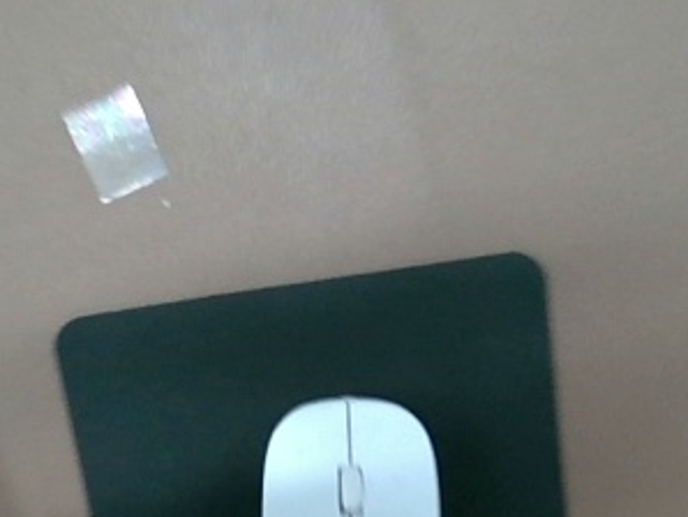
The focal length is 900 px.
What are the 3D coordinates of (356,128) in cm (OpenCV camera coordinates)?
(0.3, -4.0, 28.9)

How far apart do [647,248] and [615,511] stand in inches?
3.52

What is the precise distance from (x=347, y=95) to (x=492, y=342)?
0.092m

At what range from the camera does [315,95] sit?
0.942ft

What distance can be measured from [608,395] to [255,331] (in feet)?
0.391

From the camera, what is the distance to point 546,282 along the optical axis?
296mm

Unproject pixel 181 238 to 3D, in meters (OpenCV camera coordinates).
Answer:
(-0.053, -0.006, 0.288)

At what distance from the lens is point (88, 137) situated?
28.4cm

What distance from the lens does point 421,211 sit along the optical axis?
0.292 m

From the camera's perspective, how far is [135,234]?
287 mm

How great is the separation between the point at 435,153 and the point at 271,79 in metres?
0.056

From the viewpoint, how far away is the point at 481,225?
0.293 metres

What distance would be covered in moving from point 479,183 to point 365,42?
0.056m

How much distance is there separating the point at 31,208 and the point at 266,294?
8.0 cm

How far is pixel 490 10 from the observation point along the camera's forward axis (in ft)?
0.944

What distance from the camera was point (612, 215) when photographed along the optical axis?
29.5cm

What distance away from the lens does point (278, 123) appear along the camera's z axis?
0.942 feet

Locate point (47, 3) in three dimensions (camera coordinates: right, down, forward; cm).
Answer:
(-9.1, -7.8, 28.0)
